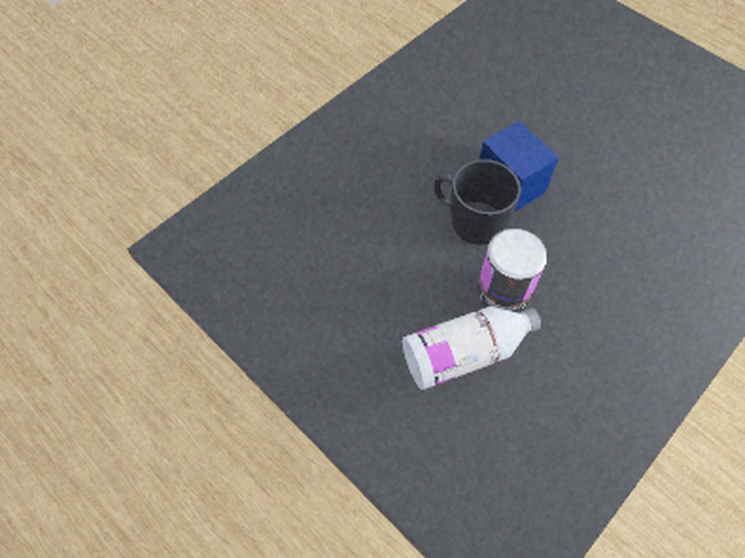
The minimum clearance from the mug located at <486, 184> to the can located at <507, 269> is 34 mm.
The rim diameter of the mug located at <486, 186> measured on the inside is 86 mm.
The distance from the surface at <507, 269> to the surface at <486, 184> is 192 mm.
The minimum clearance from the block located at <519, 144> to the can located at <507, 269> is 97 mm.
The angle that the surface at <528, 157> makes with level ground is 0°.
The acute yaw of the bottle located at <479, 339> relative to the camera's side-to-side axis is 21°.
